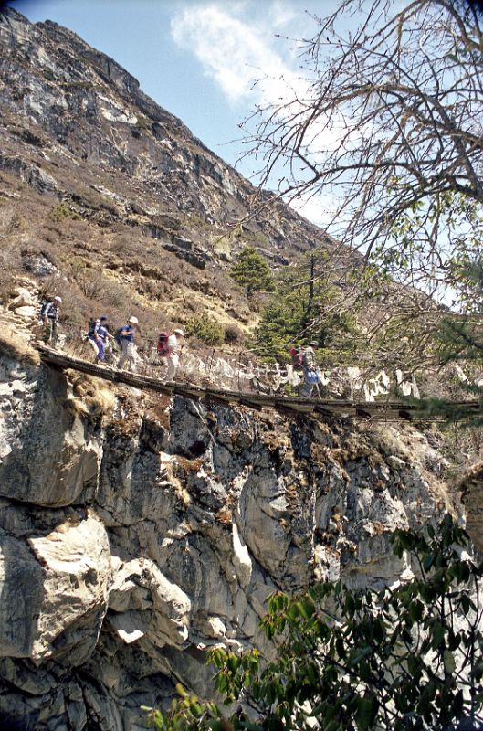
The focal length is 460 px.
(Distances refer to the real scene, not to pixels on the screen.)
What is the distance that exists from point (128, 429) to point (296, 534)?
5143mm

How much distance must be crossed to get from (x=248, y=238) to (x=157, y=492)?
6337mm

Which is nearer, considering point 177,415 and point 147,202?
point 177,415

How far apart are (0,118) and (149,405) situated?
40571mm

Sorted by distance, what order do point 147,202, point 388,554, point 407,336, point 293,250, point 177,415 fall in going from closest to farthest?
point 407,336 < point 177,415 < point 388,554 < point 147,202 < point 293,250

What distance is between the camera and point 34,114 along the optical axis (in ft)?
146

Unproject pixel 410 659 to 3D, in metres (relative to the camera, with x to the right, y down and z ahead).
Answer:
(0.94, 1.63, 2.59)

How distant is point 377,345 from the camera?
4918 millimetres

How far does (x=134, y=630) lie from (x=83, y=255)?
60.4 ft

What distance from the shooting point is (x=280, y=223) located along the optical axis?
3.92 metres

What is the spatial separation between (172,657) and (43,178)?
103 ft

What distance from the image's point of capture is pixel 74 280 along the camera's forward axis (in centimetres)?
1759

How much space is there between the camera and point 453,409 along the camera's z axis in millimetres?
3424

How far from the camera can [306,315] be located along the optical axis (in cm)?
1844

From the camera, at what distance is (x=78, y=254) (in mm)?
22828

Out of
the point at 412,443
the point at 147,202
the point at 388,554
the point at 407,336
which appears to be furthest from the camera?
the point at 147,202

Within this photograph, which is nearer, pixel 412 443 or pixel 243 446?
pixel 243 446

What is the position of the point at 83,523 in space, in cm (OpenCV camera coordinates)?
(-299, 299, 880)

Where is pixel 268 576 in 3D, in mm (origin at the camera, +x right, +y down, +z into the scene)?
(680, 5228, 11539)

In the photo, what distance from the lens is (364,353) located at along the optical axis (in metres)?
5.10

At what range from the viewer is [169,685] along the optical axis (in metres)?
9.95

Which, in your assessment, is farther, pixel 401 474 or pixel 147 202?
pixel 147 202

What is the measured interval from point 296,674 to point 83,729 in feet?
26.5
